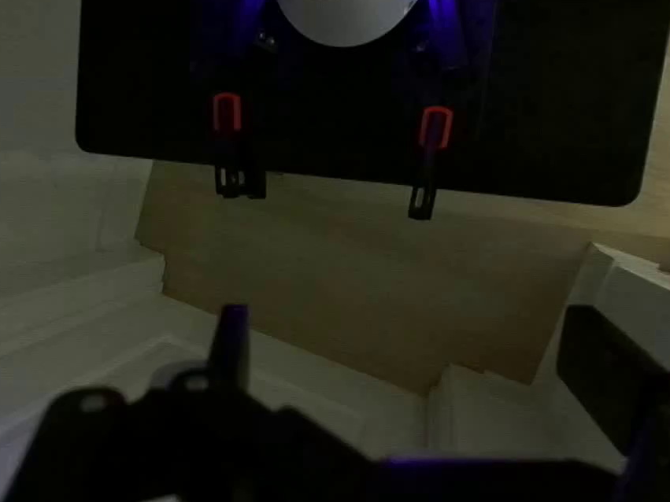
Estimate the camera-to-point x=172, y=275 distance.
Around 1.68 m
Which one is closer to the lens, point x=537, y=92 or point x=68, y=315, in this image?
Point x=537, y=92
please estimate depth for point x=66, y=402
Around 0.10 m
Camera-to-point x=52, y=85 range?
Around 1.10 m
